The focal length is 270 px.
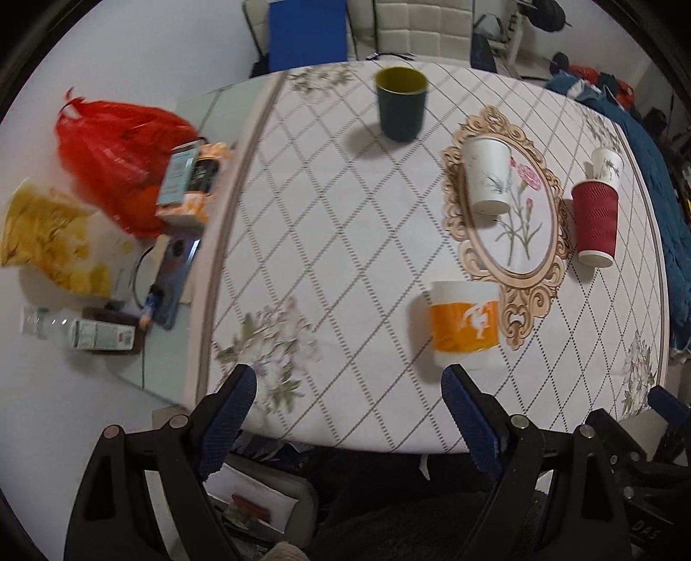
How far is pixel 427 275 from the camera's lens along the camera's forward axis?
0.32 metres

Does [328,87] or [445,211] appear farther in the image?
[328,87]

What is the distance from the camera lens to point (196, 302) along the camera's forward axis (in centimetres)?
35.6

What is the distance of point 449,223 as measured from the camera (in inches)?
12.70

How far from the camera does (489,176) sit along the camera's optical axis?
26.6 centimetres

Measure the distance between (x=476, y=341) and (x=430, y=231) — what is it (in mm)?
159

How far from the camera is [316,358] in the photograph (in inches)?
12.56

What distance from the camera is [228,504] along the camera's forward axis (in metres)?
0.55

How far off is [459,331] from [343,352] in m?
0.14

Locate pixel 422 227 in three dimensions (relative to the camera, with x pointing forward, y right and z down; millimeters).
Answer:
(327, 97, -85)

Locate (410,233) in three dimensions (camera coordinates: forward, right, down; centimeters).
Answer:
(32.8, 8.2, -7.7)

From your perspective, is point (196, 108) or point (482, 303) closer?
point (482, 303)

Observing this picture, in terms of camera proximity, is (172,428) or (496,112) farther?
(496,112)

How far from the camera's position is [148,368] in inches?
14.15

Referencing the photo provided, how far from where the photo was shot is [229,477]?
1.832 ft

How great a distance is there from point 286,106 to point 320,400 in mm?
501

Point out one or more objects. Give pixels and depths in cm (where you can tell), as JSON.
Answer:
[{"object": "red ribbed cup", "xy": [596, 222]}, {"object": "smaller white cup", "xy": [607, 162]}, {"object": "red bag", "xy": [121, 159]}, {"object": "orange-and-white paper cup", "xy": [465, 326], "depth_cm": 23.2}, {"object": "patterned table", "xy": [345, 241], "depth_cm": 33.9}, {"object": "dark green cup", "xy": [401, 103], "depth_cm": 26.8}]

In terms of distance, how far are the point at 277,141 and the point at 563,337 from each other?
0.54m
